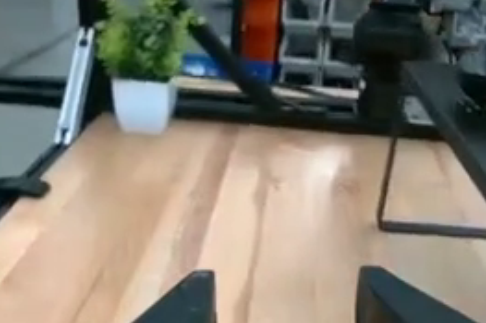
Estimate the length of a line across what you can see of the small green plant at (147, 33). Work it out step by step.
True span: about 10.1 cm
Edges: (98, 33), (189, 33)
Span in pixels = 189 - 98 = 91 px
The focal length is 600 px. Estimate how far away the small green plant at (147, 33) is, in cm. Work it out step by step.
Depth = focal length * true span / span in pixels = 600 * 10.1 / 91 = 66.6 cm
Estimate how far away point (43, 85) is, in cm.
80.7
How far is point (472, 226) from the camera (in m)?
0.548
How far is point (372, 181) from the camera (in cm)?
62.0
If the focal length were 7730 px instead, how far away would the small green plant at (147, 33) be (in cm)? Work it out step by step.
Depth = focal length * true span / span in pixels = 7730 * 10.1 / 91 = 857.9 cm
